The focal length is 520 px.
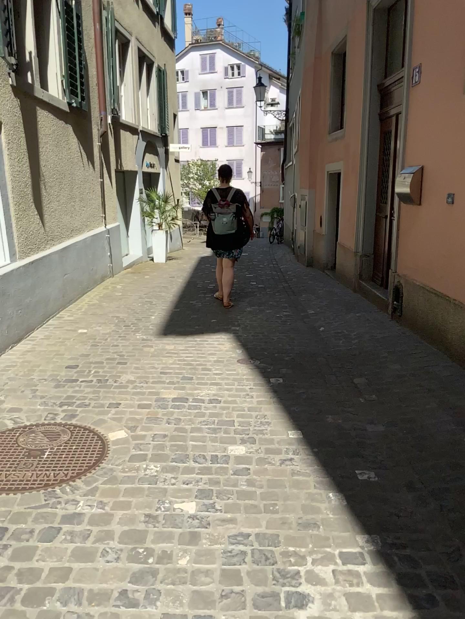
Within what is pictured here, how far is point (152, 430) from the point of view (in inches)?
112

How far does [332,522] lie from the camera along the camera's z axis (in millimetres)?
2076

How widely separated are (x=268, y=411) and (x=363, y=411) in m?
0.57

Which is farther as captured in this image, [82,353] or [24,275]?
[24,275]

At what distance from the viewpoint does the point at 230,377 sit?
3705mm

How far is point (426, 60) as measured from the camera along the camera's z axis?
431cm

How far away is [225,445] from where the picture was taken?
269 centimetres

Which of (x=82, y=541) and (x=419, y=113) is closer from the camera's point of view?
(x=82, y=541)

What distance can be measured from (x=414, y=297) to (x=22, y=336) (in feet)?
11.2

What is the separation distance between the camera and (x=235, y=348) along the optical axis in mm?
4395

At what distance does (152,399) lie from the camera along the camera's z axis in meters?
3.28

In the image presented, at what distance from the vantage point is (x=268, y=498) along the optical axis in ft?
7.32

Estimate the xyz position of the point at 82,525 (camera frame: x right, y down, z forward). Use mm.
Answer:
(-589, 847, 2012)

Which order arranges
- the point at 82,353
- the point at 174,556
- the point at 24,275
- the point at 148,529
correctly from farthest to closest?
the point at 24,275 → the point at 82,353 → the point at 148,529 → the point at 174,556

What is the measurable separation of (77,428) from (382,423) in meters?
1.72

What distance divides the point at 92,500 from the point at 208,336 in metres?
2.64

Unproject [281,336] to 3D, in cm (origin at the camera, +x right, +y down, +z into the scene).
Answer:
(44, 27, 482)

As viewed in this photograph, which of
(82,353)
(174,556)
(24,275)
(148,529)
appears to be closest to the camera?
(174,556)

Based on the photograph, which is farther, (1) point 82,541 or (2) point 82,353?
(2) point 82,353

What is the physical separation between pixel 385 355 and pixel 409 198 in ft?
4.99

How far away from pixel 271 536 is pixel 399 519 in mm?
546

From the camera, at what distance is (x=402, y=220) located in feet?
15.9

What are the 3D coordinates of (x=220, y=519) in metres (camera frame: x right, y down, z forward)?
(-0.05, 0.85, 2.07)
